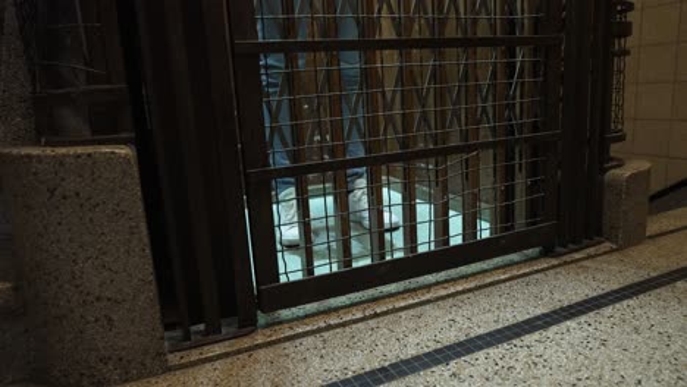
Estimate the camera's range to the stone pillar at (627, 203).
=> It's 183 centimetres away.
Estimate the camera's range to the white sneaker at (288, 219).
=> It's 234 centimetres away.
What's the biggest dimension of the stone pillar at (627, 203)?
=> About 27 centimetres, I think.
